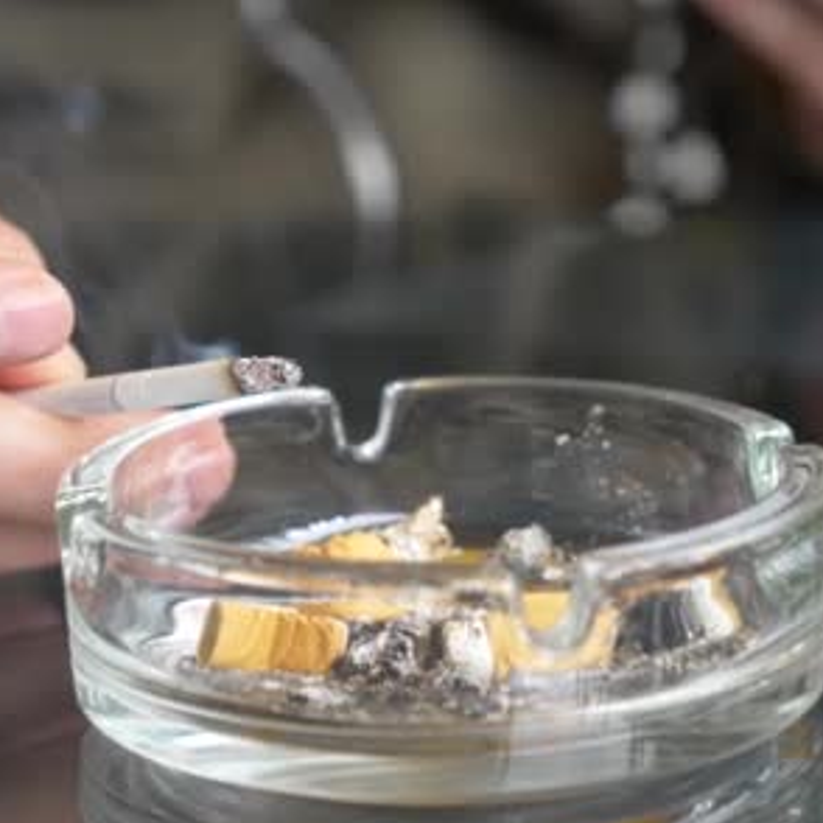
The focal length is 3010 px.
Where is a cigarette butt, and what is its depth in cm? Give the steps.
Position in the image: (270, 639)
Edge pixels: (202, 636), (345, 642)
Size in pixels = √((345 − 202)² + (642 − 636)²) = 143 px
Physical size ≈ 2.0 cm
Depth = focal length × physical size ÷ size in pixels = 3010 × 2.0 ÷ 143 = 42.1 cm
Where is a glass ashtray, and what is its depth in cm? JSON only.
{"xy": [466, 625], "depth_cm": 41.0}
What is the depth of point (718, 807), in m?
0.427
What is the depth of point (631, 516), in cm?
48.0
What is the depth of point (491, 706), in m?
0.406
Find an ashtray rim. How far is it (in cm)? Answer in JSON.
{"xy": [320, 572], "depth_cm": 40.2}
